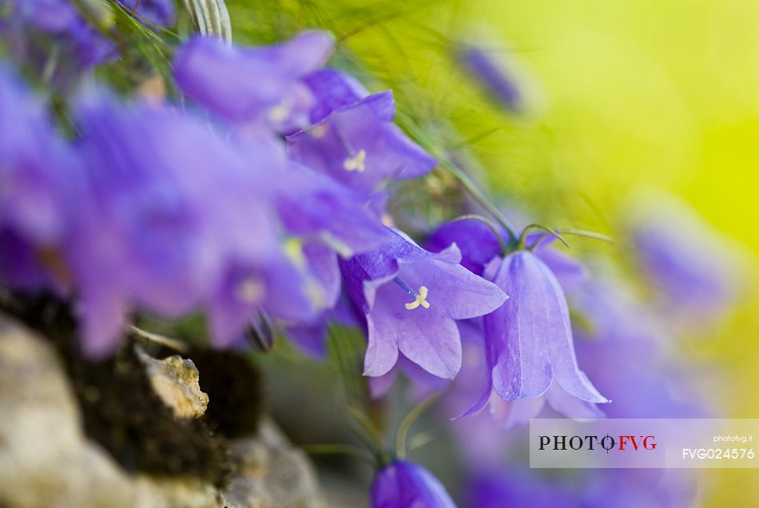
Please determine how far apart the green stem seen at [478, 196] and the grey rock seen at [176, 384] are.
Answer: Around 48 mm.
